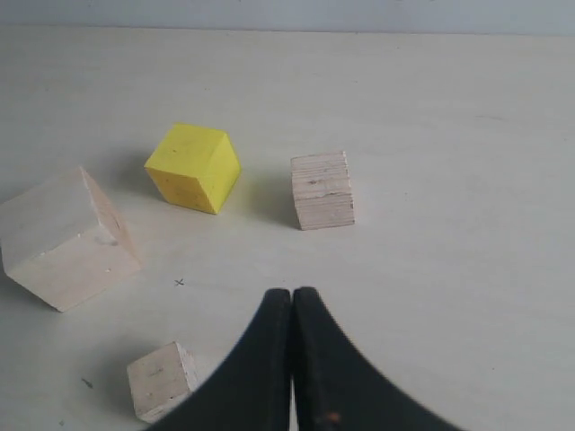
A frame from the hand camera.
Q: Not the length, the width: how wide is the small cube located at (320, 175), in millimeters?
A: 50 mm
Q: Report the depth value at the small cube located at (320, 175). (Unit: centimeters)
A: 38.6 cm
